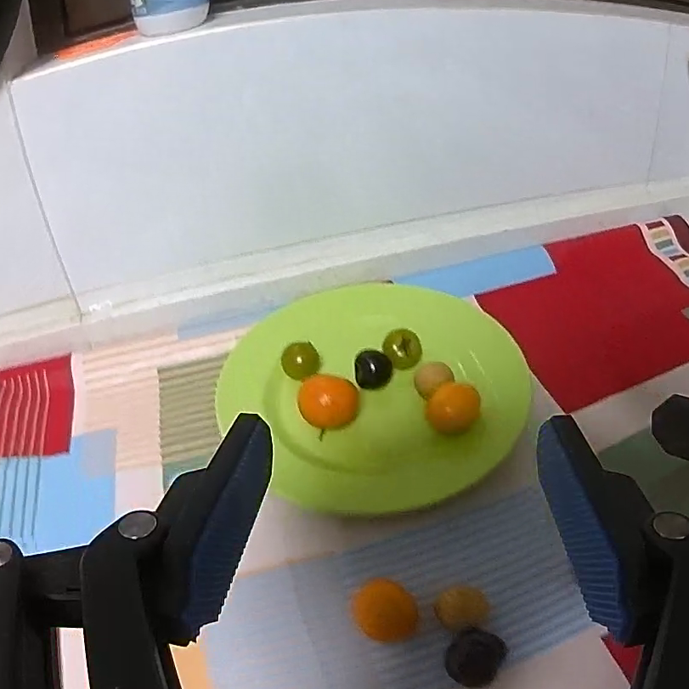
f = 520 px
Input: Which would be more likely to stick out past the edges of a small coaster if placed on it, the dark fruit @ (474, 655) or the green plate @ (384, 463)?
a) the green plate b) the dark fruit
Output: a
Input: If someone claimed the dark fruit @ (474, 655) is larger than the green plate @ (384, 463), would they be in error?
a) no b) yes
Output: b
